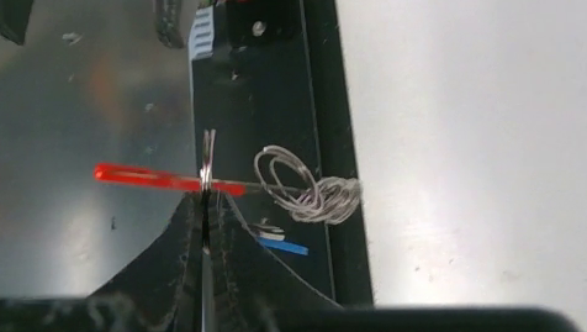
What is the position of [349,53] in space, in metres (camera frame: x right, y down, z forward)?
(0.055, -0.114, 0.547)

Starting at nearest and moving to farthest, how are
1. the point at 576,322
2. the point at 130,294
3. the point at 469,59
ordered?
1. the point at 130,294
2. the point at 576,322
3. the point at 469,59

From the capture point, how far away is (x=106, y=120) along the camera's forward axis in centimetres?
57.8

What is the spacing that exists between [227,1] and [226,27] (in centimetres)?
3.0

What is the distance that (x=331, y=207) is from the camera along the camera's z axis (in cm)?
52.9

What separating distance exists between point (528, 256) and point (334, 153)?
18.8 centimetres

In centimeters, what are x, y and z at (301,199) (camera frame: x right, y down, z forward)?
(0.6, 3.2, 53.3)

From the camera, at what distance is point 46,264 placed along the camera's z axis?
569mm

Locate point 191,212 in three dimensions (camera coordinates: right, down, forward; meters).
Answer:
(-0.023, 0.011, 0.120)

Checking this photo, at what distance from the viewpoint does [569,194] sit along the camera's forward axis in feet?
1.639

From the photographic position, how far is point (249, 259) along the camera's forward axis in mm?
94

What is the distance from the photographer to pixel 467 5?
1.753ft

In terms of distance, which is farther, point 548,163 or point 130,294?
point 548,163

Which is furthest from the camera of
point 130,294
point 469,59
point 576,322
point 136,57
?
point 136,57

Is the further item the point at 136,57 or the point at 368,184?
the point at 136,57

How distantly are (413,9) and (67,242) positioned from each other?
44.2 centimetres

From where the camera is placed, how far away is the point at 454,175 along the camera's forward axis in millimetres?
515

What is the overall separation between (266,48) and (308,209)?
6.79 inches

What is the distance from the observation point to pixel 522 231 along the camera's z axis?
501mm

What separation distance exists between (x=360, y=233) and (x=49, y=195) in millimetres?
346

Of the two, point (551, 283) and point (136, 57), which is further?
point (136, 57)

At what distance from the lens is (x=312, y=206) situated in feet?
1.743

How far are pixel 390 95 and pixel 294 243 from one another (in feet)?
0.564
